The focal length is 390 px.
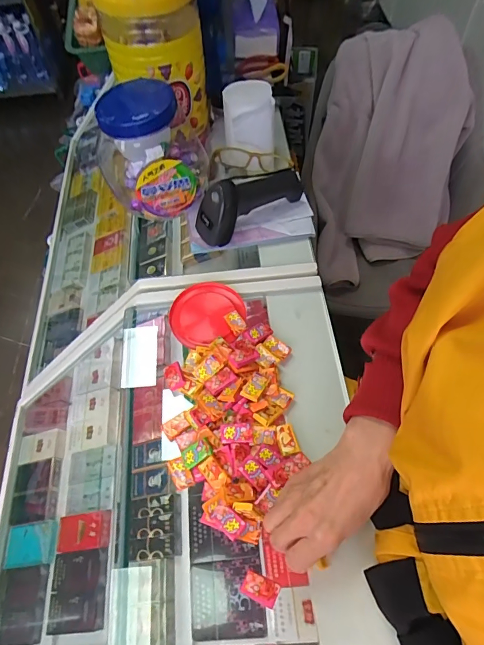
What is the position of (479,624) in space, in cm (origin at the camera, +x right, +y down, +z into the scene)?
(12.4, 15.7, 18.2)

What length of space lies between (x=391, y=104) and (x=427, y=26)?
18.0 centimetres

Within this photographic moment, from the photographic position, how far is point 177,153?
65.0 centimetres

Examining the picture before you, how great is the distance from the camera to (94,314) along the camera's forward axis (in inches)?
33.22

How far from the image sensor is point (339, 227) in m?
1.11

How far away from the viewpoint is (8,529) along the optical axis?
64.7 cm

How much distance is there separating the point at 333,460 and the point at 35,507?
58.9cm

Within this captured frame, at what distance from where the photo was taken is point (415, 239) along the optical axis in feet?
3.65

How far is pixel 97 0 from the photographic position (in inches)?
21.03

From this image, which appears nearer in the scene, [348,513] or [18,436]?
[348,513]

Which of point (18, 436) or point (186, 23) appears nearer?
point (186, 23)

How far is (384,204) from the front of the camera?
109.3 centimetres

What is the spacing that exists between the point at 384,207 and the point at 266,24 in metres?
0.51

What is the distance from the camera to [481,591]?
0.18 metres

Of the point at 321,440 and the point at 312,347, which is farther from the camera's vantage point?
the point at 312,347

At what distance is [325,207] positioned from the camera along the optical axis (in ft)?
3.60

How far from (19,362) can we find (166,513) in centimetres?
111.4

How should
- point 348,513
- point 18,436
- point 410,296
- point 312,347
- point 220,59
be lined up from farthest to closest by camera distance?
point 220,59 > point 18,436 > point 312,347 > point 410,296 > point 348,513

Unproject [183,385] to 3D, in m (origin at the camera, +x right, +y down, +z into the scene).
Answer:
(-0.070, 0.078, 0.461)

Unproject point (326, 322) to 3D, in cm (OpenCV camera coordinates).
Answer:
(11.4, 0.3, 51.4)

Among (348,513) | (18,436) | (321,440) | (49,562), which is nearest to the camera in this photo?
(348,513)

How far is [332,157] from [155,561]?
40.16 inches

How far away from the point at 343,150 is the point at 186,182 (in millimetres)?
664
